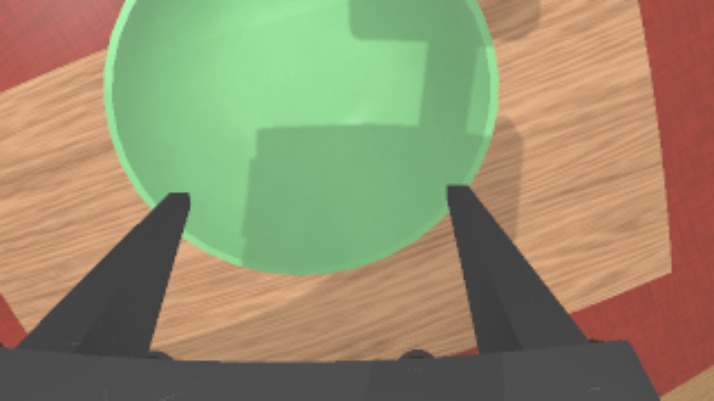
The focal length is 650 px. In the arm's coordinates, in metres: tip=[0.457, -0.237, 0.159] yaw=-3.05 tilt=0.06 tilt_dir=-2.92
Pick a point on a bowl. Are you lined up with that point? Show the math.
Bowl: at (301, 86)
Going straight down, the gripper lands at: (311, 75)
Offset right in the picture ≈ -0.004 m
Offset up in the picture ≈ -0.005 m
Picture right, in the arm's axes = (cos(yaw), sin(yaw)) = (cos(-3.05), sin(-3.05)) = (-0.996, -0.091)
Picture up, in the arm's axes = (-sin(yaw), cos(yaw)) = (0.091, -0.996)
Move = offset right × picture right + offset up × picture up = -0.004 × (-0.996, -0.091) + (-0.005) × (0.091, -0.996) = (0.004, 0.005) m
New position = tip + move = (0.457, -0.237) + (0.004, 0.005) = (0.461, -0.232) m
Length of the move = √(0.004² + 0.005²) = 0.006 m
Lined up (within 0.02 m)? 0.006 < 0.02, so yes
